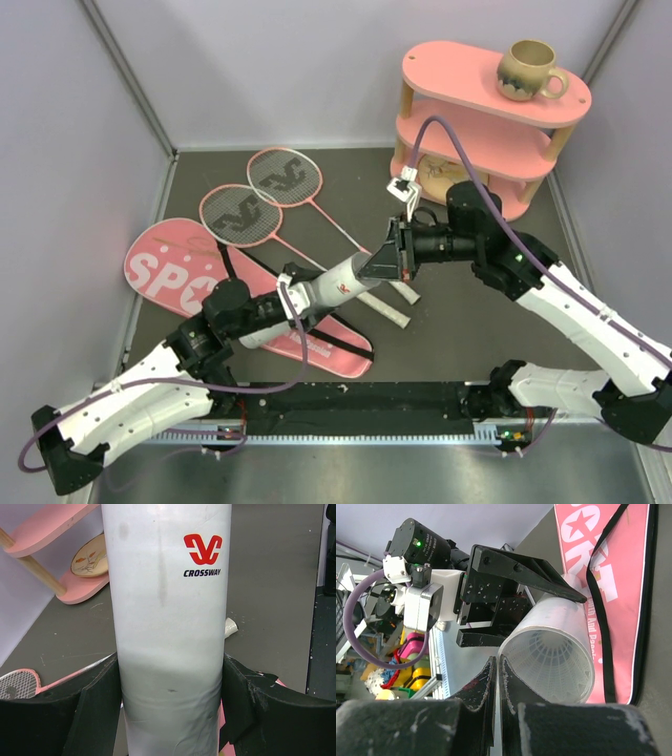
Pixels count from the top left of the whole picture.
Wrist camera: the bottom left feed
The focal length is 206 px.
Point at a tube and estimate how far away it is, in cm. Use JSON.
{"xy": [168, 609], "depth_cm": 8.7}
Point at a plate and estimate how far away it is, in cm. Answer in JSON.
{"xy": [92, 553], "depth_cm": 64.1}
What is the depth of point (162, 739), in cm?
10.6
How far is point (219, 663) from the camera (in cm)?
11.1
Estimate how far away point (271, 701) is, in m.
0.07
